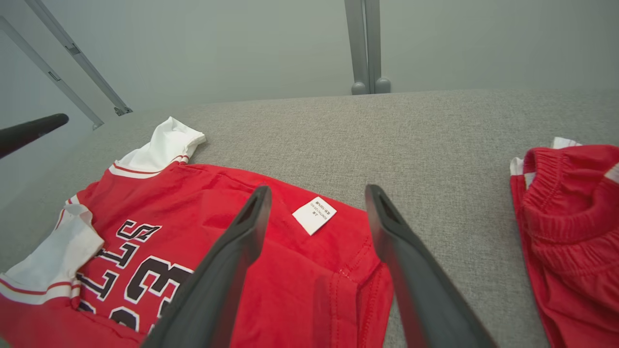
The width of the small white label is 0.029 meters.
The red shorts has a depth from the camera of 0.131 meters.
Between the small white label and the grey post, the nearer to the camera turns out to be the small white label.
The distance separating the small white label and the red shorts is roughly 0.163 meters.
